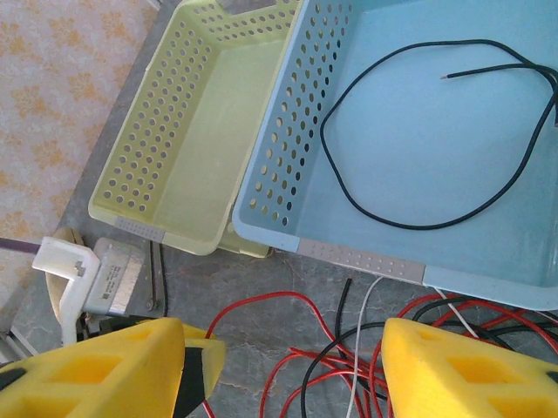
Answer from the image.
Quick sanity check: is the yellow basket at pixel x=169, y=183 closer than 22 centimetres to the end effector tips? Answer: no
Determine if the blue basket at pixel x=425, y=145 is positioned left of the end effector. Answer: no
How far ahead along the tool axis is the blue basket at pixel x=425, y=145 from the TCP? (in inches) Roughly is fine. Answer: 8 inches
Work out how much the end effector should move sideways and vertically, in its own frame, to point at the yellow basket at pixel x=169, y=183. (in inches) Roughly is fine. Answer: left 6 inches and down 4 inches
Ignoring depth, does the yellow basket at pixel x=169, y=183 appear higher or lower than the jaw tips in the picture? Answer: higher
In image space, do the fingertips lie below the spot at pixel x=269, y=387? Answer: no
